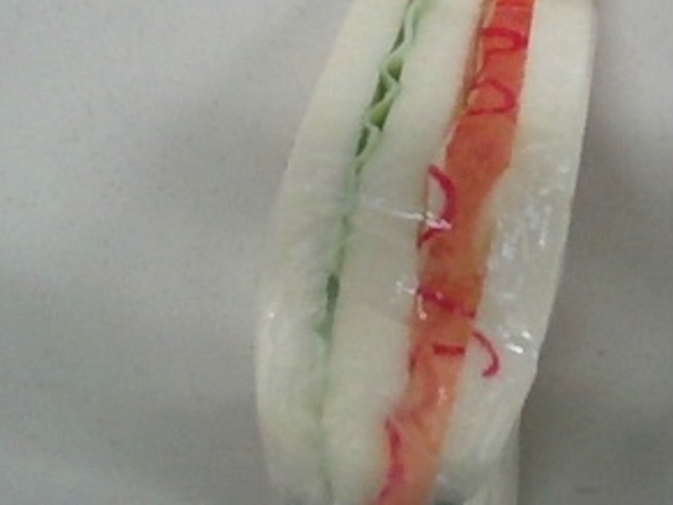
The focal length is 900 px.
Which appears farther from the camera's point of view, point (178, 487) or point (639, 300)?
point (178, 487)

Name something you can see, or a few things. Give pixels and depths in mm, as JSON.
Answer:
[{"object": "sandwich", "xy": [427, 245], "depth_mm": 144}]

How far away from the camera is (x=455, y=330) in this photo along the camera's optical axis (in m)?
0.140

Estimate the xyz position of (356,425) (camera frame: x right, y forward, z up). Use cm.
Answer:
(0.3, 13.8, -2.6)

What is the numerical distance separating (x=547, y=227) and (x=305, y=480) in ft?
0.181

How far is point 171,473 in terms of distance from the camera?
0.237m

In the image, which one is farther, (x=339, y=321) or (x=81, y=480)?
(x=81, y=480)

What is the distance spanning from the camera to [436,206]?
146 millimetres

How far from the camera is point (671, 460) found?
0.212 metres

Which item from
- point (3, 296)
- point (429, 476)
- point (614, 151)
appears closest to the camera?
point (429, 476)

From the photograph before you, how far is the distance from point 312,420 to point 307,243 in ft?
0.093

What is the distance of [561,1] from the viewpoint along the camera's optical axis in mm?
168

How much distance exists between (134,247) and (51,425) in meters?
0.054

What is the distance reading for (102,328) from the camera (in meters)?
0.228

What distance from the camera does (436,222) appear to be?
0.145 meters

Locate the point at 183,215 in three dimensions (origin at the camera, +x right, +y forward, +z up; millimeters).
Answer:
(-35, 215, 9)

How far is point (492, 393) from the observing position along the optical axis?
139 millimetres
